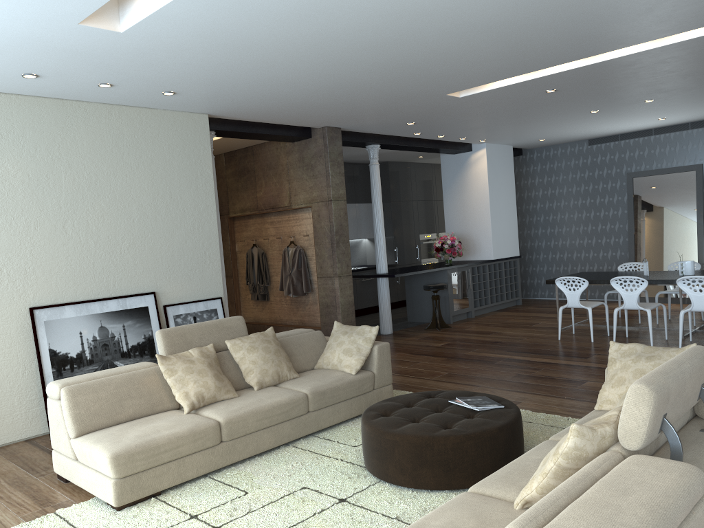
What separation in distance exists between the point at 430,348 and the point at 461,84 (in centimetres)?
342

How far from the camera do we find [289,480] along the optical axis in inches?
154

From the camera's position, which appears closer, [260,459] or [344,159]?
[260,459]

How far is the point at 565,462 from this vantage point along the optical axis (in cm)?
230

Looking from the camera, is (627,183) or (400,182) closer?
(627,183)

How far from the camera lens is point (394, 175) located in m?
12.4

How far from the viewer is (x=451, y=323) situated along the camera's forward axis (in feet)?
32.6

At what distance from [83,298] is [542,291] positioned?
905cm

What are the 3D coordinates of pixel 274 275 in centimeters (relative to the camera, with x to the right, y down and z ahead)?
(-116, 17, 913)

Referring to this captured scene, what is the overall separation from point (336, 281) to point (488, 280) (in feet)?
12.3

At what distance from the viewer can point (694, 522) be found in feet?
6.31

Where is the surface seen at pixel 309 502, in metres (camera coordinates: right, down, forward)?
(-0.25, 1.39, 3.56)

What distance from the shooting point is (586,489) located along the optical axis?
1988 millimetres

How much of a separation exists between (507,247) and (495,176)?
1317mm

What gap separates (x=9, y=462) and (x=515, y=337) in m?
6.10

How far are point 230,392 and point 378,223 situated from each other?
5.14 m

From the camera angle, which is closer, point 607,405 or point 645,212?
point 607,405

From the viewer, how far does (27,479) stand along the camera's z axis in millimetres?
4330

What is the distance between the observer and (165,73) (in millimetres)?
5029

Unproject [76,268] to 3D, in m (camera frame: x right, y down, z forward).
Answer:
(-2.54, 0.04, 5.63)

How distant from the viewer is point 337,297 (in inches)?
318

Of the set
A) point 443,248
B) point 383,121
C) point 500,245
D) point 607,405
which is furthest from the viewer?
point 500,245

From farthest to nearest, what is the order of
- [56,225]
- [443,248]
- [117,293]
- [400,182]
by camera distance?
[400,182]
[443,248]
[117,293]
[56,225]
